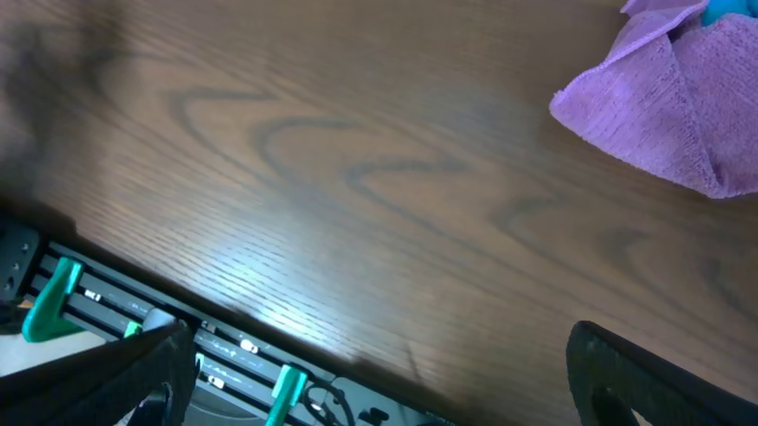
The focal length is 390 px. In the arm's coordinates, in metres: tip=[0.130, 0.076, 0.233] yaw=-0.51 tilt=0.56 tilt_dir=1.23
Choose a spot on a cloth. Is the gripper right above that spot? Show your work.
Cloth: pixel (661, 105)
Going straight down, the gripper lands at: (406, 285)
Error right in the image ~ 0.186 m
Error up in the image ~ 0.134 m
Image right, in the arm's axes = (cos(yaw), sin(yaw)) = (cos(-0.51), sin(-0.51)) = (0.873, -0.488)
Image up, in the arm's axes = (-sin(yaw), cos(yaw)) = (0.488, 0.873)
Move = error right * image right + error up * image up = 0.186 * (0.873, -0.488) + 0.134 * (0.488, 0.873) = (0.228, 0.026) m
Target = tip + move = (0.130, 0.076) + (0.228, 0.026) = (0.358, 0.102) m
Distance to move = sqrt(0.228**2 + 0.026**2) = 0.229 m
Lined up (within 0.02 m)? 0.229 >= 0.02, so no
